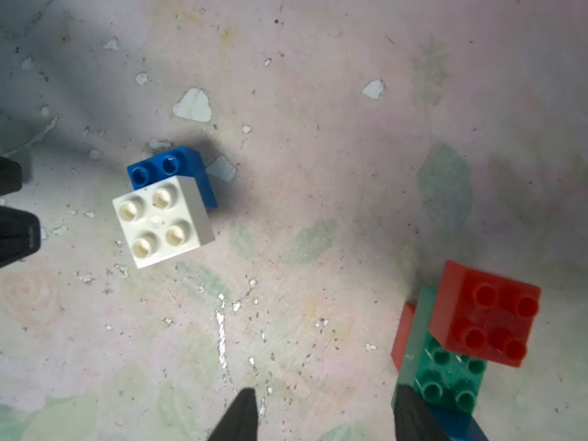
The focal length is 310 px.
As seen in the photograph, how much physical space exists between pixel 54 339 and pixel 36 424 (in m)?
0.052

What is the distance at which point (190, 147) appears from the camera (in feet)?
0.598

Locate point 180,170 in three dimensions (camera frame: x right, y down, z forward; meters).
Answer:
(-0.057, -0.024, 0.164)

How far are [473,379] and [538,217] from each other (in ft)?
0.313

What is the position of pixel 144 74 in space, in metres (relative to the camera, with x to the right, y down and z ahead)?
(-0.083, -0.077, 0.182)

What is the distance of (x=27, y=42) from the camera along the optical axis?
187mm

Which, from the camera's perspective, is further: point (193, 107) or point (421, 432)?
point (193, 107)

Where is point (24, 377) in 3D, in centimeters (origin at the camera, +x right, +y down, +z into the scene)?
(-16.2, 8.8, 20.1)

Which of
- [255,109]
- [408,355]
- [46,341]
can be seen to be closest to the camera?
[408,355]

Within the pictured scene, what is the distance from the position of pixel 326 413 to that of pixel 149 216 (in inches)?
5.70

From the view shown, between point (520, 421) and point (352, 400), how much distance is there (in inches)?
4.00

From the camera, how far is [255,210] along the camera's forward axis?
18.2cm

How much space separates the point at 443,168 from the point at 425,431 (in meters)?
0.135

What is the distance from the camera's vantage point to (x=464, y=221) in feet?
0.563

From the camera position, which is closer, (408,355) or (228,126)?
(408,355)

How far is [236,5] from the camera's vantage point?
6.89 inches

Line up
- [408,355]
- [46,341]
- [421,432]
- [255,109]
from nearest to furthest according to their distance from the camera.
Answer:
[421,432] → [408,355] → [255,109] → [46,341]

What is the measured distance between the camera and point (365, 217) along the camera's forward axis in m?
0.176

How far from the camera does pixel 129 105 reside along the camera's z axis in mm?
184

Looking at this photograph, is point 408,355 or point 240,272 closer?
point 408,355

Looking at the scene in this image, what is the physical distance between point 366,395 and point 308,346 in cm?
4.4

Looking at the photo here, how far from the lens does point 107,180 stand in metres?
0.188

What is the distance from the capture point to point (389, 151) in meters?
0.173
